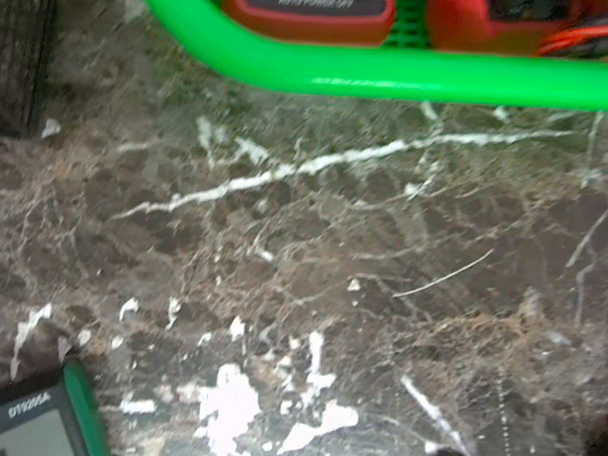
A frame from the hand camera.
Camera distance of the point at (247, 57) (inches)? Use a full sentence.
The point at (247, 57) sits 6.1 inches from the camera.
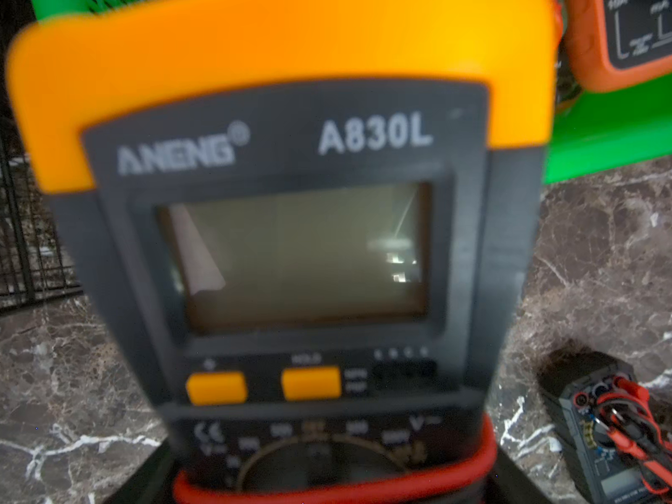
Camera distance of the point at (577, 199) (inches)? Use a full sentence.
The point at (577, 199) sits 9.8 inches from the camera.
